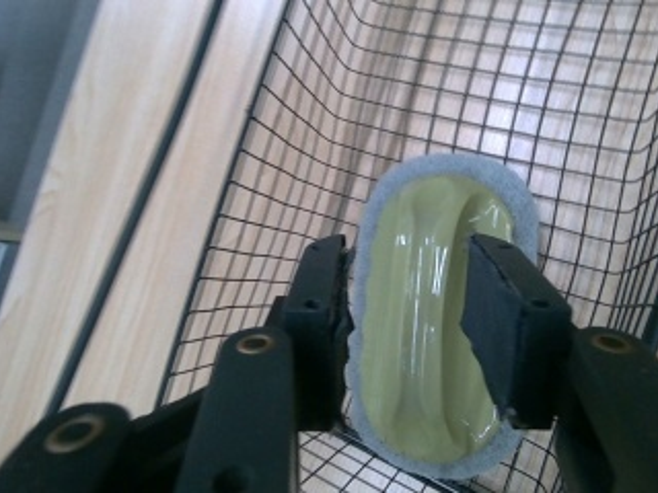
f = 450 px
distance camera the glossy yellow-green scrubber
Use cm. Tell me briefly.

16.4cm, roughly.

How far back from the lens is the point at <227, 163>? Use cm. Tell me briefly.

Approximately 27.4cm.

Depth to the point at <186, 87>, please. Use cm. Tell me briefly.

About 29.6cm from the camera.

